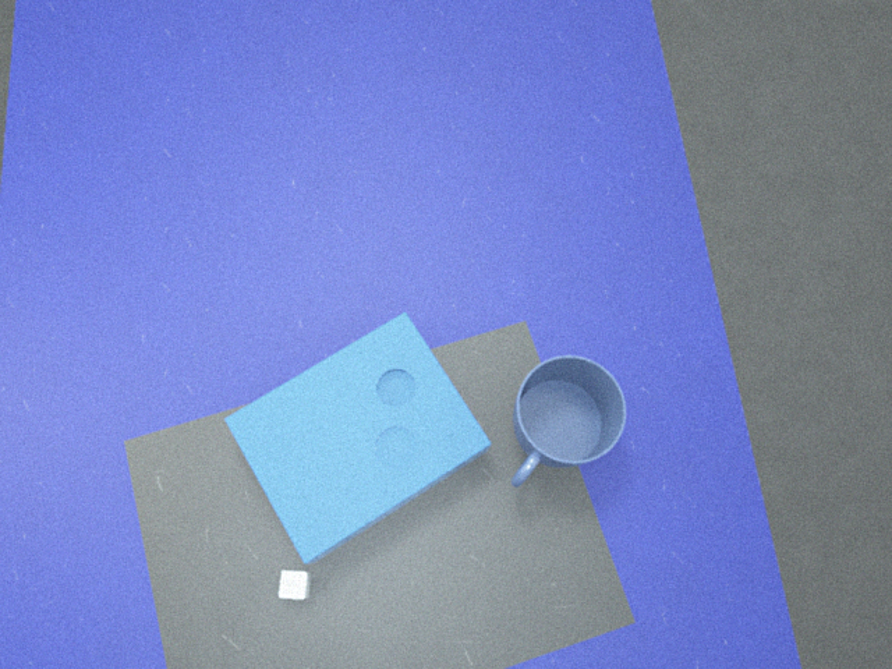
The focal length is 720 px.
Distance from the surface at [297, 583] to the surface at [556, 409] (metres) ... 0.300 m
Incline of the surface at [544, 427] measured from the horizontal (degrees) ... 0°
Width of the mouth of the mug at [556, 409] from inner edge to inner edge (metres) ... 0.096 m
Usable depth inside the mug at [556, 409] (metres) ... 0.075 m
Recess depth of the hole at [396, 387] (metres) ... 0.006 m
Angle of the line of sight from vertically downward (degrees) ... 17°
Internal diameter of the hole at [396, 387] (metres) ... 0.037 m
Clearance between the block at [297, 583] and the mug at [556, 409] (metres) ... 0.207 m
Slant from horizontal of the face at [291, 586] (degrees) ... 0°
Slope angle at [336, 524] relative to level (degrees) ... 0°
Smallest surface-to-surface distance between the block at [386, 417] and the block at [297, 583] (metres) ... 0.008 m
